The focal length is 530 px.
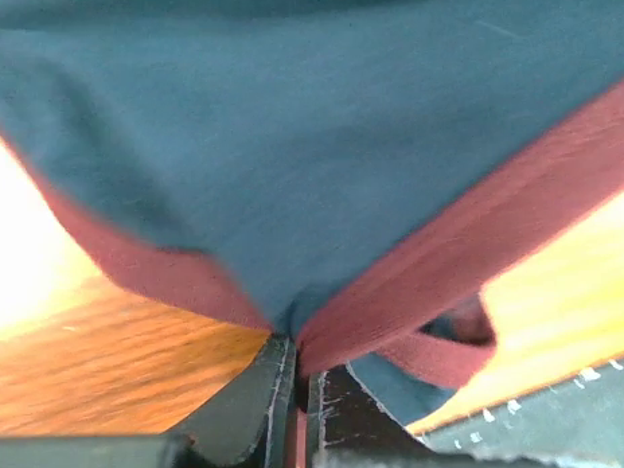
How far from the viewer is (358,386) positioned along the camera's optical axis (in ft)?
0.328

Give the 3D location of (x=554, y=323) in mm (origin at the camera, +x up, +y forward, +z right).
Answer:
(-40, 227, 109)

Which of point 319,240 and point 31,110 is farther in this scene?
point 319,240

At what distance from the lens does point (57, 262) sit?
0.540 ft

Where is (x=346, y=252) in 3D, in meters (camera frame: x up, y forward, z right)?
(-0.006, 0.183, 0.012)

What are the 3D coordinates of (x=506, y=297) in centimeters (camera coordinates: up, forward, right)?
(-2.7, 21.7, 8.2)

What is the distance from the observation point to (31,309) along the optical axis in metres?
0.164

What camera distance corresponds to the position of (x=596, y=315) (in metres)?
0.234

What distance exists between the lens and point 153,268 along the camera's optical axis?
0.173 m

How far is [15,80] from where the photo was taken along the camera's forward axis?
0.507 ft

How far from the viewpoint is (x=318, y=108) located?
0.176 m

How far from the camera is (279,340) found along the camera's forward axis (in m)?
0.131

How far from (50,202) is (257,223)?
0.063 meters

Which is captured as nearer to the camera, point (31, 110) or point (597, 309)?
point (31, 110)

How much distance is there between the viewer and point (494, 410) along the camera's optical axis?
0.725 feet

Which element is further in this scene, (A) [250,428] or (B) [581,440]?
(B) [581,440]

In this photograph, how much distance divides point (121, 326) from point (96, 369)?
1.6 centimetres

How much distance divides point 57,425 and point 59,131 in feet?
0.306

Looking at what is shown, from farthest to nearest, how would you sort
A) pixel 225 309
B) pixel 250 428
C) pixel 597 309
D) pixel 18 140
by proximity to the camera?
pixel 597 309
pixel 225 309
pixel 18 140
pixel 250 428

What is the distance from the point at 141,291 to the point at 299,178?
0.064 meters

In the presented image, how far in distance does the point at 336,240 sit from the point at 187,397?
0.247 feet

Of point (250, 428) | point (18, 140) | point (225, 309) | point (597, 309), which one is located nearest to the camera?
point (250, 428)

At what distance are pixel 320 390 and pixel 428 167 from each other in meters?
0.111
